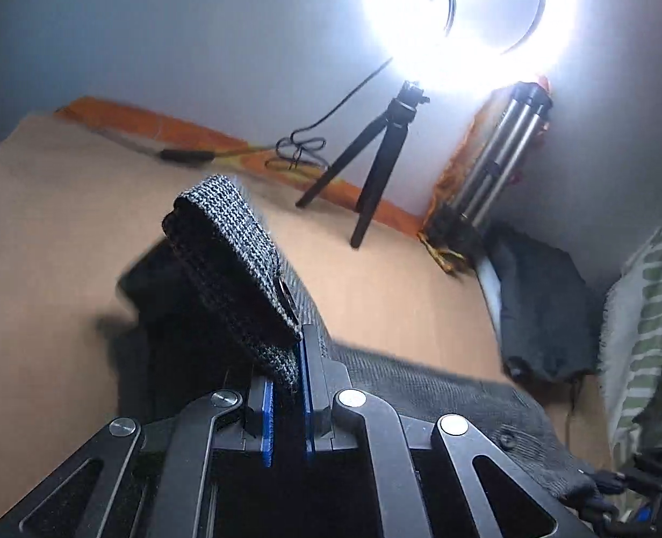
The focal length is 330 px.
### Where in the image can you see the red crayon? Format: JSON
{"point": null}

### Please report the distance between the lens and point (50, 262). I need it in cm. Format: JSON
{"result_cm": 21.6}

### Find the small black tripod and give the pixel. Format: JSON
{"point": [380, 166]}

